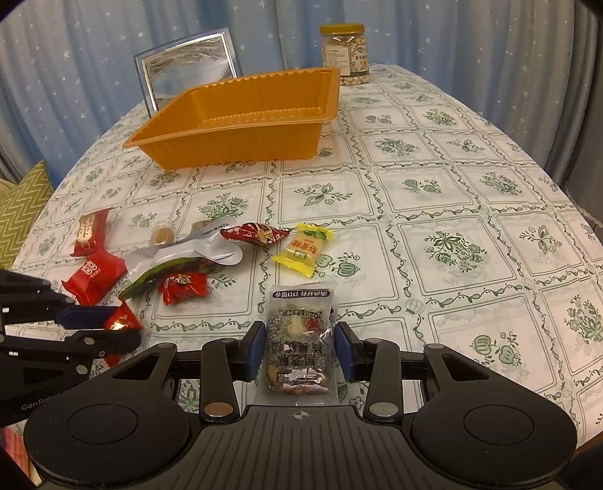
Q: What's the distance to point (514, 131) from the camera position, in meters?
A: 0.856 meters
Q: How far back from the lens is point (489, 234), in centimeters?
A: 20.4 centimeters
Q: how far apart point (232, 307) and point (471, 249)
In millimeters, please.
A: 190 millimeters
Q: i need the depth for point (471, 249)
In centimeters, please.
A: 19.8 centimeters
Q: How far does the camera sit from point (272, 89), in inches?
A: 15.4 inches
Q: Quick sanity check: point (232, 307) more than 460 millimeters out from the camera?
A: no
